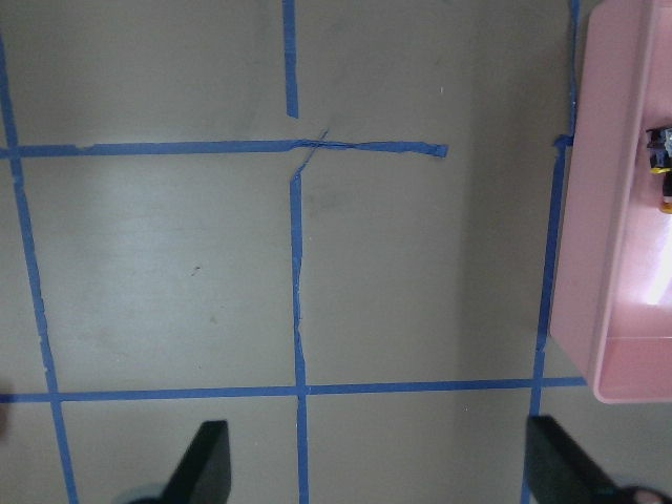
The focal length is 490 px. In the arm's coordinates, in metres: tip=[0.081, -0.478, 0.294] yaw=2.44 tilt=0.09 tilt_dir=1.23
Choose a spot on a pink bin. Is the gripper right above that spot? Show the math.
Pink bin: at (616, 340)
Going straight down, the gripper lands at: (343, 257)
Error right in the image ≈ 0.267 m
Error up in the image ≈ -0.091 m
Image right, in the arm's axes = (cos(yaw), sin(yaw)) = (cos(2.44), sin(2.44)) = (-0.764, 0.645)
Image up, in the arm's axes = (-sin(yaw), cos(yaw)) = (-0.645, -0.764)
Move = error right × image right + error up × image up = 0.267 × (-0.764, 0.645) + (-0.091) × (-0.645, -0.764) = (-0.145, 0.242) m
Target = tip + move = (0.081, -0.478) + (-0.145, 0.242) = (-0.064, -0.236) m
Distance to move = √((-0.145)² + 0.242²) = 0.282 m
Lined up (within 0.02 m)? 0.282 ≥ 0.02, so no
